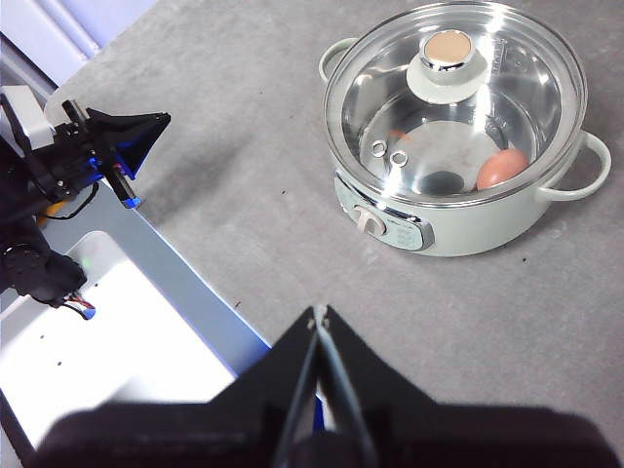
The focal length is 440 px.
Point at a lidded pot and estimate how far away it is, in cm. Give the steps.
Position in the image: (469, 220)
Edges: (335, 166), (587, 85)
Size in pixels = √((587 - 335)² + (166 - 85)²) = 265 px
Actual size ≈ 23.5 cm
Depth = focal length × actual size / size in pixels = 440 × 23.5 / 265 = 39.0 cm
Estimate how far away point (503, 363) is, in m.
0.44
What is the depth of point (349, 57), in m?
0.48
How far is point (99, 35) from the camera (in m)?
1.54
